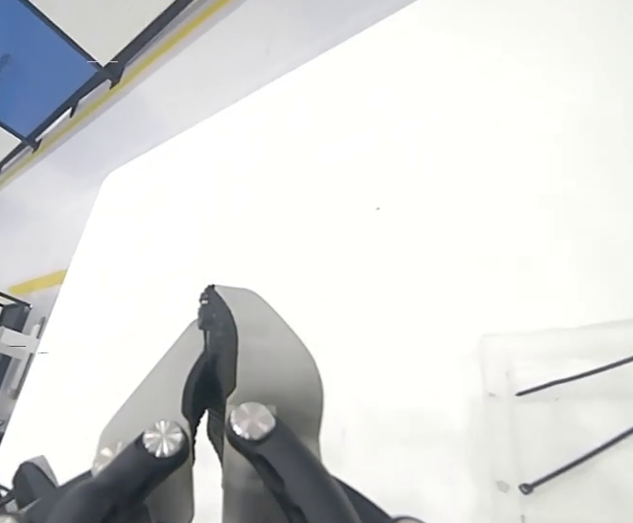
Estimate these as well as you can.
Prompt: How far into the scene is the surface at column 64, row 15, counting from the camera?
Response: 239.3 cm.

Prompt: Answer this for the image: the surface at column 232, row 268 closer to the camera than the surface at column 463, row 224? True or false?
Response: False.

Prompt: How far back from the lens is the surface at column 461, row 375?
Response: 27.3 cm.

